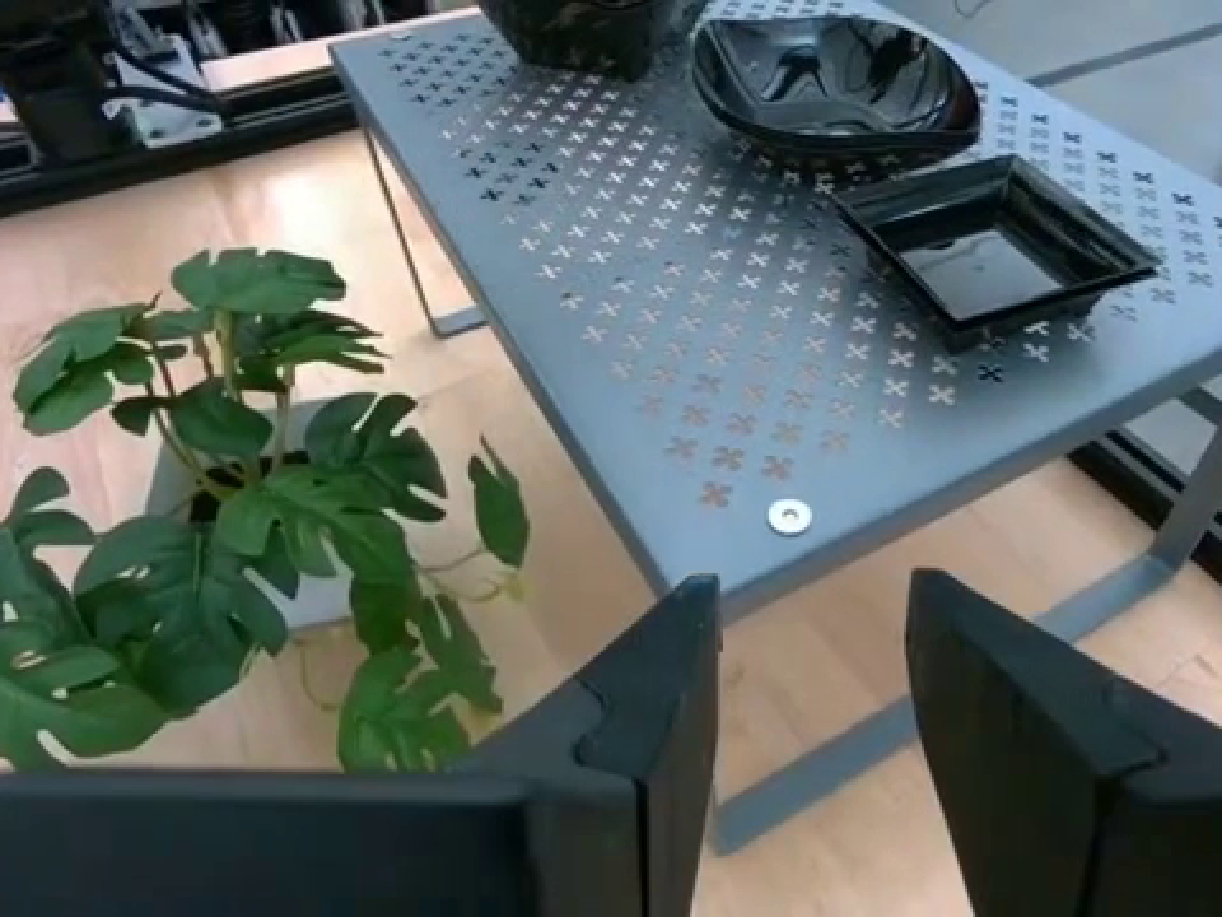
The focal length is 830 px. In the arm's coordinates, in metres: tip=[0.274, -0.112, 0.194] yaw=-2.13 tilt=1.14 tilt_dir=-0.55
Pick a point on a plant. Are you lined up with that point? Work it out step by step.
Plant: at (108, 653)
Spot straight below the gripper: below the picture
Gap right in the picture: about -0.196 m
Gap up in the picture: about 0.065 m
Picture right, in the arm's axes = (cos(yaw), sin(yaw)) = (cos(-2.13), sin(-2.13)) = (-0.531, -0.848)
Picture up, in the arm's axes = (-sin(yaw), cos(yaw)) = (0.848, -0.531)
Move = gap right * picture right + gap up * picture up = -0.196 * (-0.531, -0.848) + 0.065 * (0.848, -0.531) = (0.159, 0.132) m
New position = tip + move = (0.274, -0.112) + (0.159, 0.132) = (0.433, 0.020) m
Length of the move = sqrt(0.159^2 + 0.132^2) = 0.207 m
Lined up (within 0.02 m)? 0.207 >= 0.02, so no
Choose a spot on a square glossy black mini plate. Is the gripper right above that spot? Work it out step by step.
Square glossy black mini plate: at (996, 245)
Spot straight below the gripper: below the picture
Gap right in the picture: about 0.063 m
Gap up in the picture: about 0.139 m
Picture right, in the arm's axes = (cos(yaw), sin(yaw)) = (cos(-2.13), sin(-2.13)) = (-0.531, -0.848)
Picture up, in the arm's axes = (-sin(yaw), cos(yaw)) = (0.848, -0.531)
Move = gap right * picture right + gap up * picture up = 0.063 * (-0.531, -0.848) + 0.139 * (0.848, -0.531) = (0.084, -0.127) m
New position = tip + move = (0.274, -0.112) + (0.084, -0.127) = (0.358, -0.239) m
Length of the move = sqrt(0.084^2 + (-0.127)^2) = 0.152 m
Lined up (within 0.02 m)? 0.152 >= 0.02, so no
